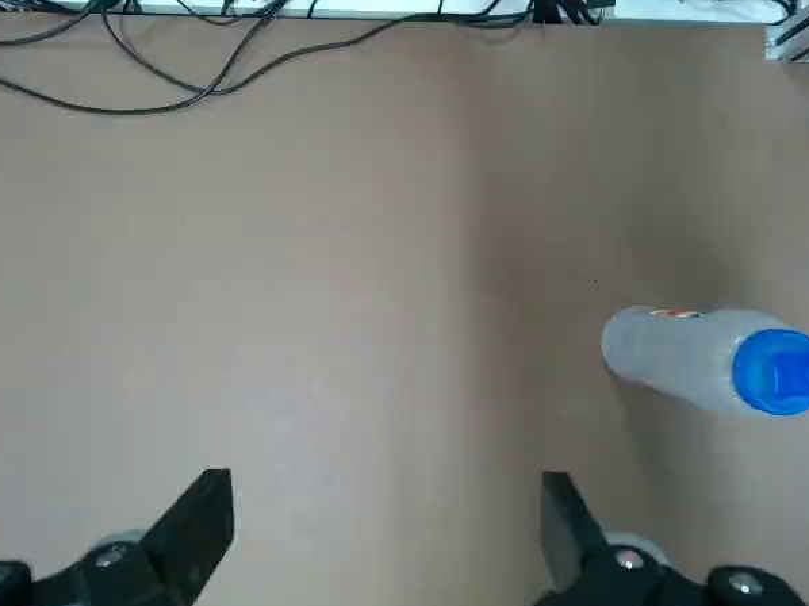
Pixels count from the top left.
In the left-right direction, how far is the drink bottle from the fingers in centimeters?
right 24 cm
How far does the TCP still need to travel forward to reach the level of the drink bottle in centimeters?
about 26 cm
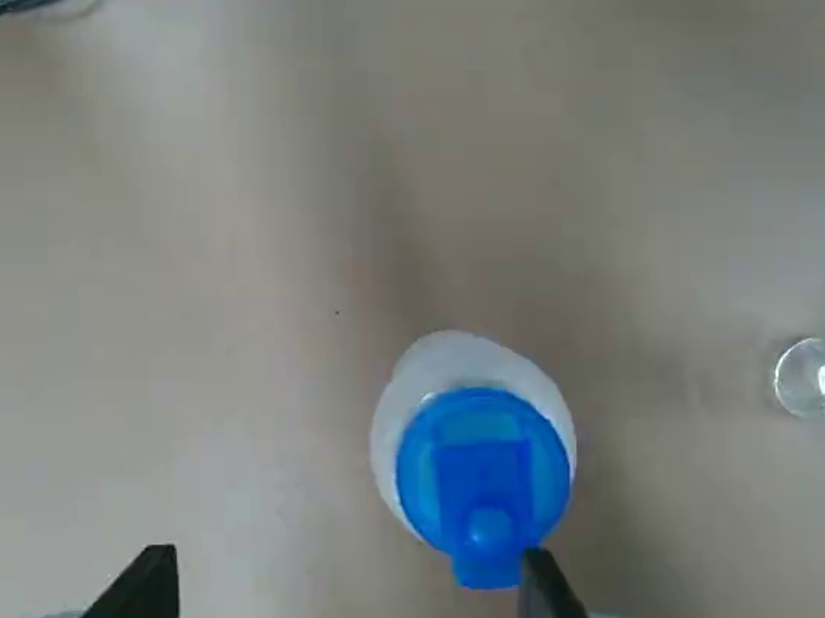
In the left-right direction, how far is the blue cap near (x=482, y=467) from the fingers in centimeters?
right 4 cm
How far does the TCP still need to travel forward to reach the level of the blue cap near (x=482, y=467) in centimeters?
about 5 cm
